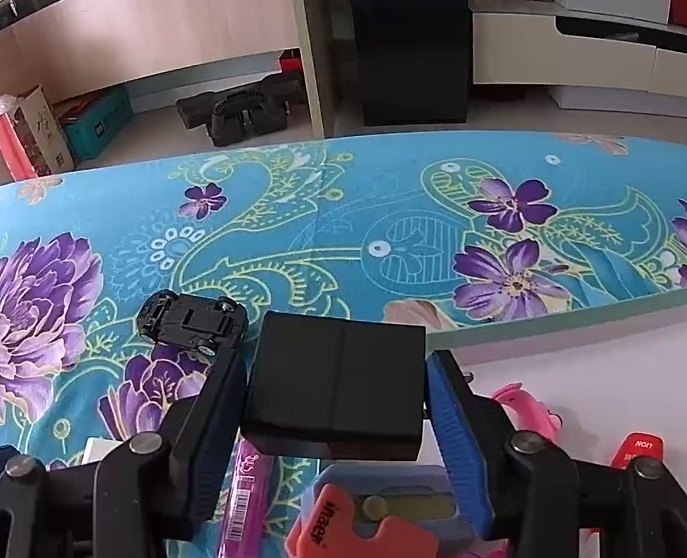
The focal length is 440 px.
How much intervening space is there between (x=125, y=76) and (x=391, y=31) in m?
0.965

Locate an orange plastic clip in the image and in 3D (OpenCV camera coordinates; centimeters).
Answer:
(355, 544), at (0.5, 9.3, 13.1)

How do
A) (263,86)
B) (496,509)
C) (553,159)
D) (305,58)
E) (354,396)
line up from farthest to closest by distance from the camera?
(263,86) > (305,58) > (553,159) > (354,396) > (496,509)

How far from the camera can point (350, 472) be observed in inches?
5.95

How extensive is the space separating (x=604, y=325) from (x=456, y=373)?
6.01 inches

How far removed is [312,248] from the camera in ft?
0.966

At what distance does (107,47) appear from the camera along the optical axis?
3.954ft

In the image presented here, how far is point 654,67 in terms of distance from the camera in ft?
3.310

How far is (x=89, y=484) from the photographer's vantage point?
67mm

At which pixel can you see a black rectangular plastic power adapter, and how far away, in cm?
(338, 386), 11.6 cm

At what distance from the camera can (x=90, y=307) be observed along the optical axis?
0.282 metres

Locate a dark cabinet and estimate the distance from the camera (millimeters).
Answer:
(404, 5), 974 millimeters

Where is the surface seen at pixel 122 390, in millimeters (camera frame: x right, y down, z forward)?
(-134, 71, 235)

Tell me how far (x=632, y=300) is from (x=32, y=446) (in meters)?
0.361

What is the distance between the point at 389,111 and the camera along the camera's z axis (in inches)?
47.52

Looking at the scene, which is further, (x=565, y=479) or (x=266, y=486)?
(x=266, y=486)

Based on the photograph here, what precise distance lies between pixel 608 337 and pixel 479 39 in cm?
112.2

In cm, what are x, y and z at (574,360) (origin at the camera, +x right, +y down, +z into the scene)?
(12.7, 4.6, 21.1)

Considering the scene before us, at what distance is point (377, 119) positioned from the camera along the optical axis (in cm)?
123.0

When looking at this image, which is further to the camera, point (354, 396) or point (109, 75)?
point (109, 75)

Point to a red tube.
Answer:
(639, 451)
